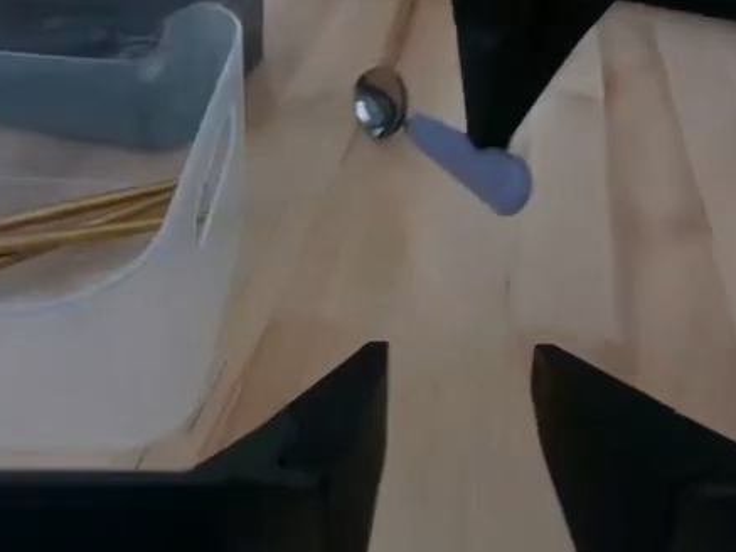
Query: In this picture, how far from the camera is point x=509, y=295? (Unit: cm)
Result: 22.2cm
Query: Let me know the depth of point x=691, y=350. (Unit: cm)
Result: 20.7cm
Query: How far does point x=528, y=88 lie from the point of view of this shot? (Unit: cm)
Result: 16.4cm
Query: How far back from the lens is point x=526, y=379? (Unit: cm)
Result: 19.6cm
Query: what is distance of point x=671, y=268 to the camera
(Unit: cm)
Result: 23.6cm
